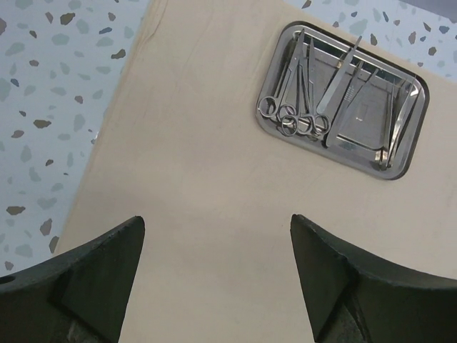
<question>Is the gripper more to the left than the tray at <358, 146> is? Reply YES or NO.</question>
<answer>YES.</answer>
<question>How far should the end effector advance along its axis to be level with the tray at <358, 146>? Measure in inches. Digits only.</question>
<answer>8.4</answer>
